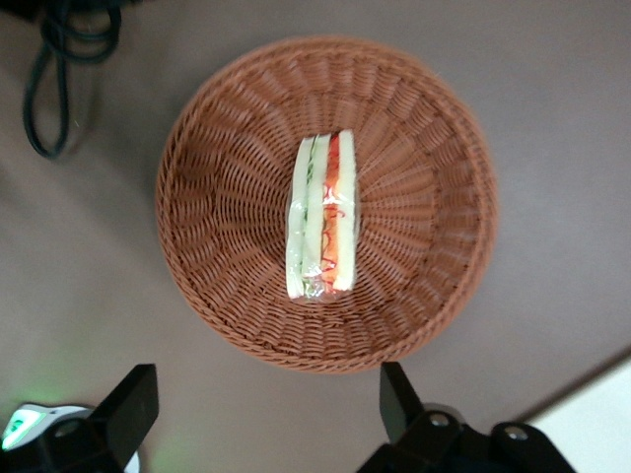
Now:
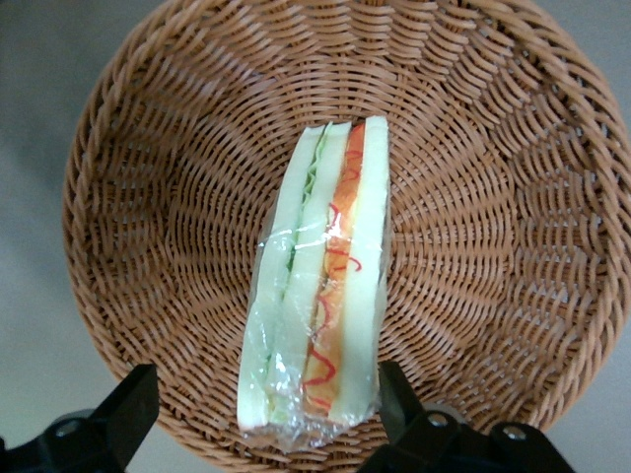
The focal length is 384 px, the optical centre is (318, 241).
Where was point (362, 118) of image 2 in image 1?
[337, 132]
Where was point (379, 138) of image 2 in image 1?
[348, 144]
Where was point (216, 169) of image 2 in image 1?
[247, 166]
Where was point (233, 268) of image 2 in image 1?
[259, 230]
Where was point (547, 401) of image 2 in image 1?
[453, 298]
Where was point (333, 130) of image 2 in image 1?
[320, 140]
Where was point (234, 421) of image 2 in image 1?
[263, 329]
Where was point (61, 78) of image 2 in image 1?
[142, 111]
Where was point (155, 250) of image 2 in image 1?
[207, 220]
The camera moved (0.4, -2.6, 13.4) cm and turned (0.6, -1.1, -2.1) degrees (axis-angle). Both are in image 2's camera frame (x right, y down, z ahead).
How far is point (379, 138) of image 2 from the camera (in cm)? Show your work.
In image 1: (348, 144)
Lens distortion: small
Corrected for the turn = (348, 144) rotated by (-0.6, 1.1, 2.1) degrees = (359, 149)
Parallax in x = 359 - 379 = -20 px
Pixels from centre = 359 - 318 = 41 px
Depth = (focal length × move right - pixels from centre × move ahead) / parallax = (384 × 0.4 - 41 × 13.4) / (-20) = (153.6 - 549.4) / (-20) = -395.8 / (-20) = 19.8 cm
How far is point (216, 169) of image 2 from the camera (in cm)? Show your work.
In image 1: (247, 166)
Lens distortion: small
Corrected for the turn = (247, 166) rotated by (-0.6, 1.1, 2.1) degrees = (257, 168)
Parallax in x = 257 - 216 = 41 px
Pixels from centre = 257 - 318 = -61 px
Depth = (focal length × move right - pixels from centre × move ahead) / parallax = (384 × 0.4 - (-61) × 13.4) / 41 = (153.6 - (-817.4)) / 41 = 971 / 41 = 23.7 cm
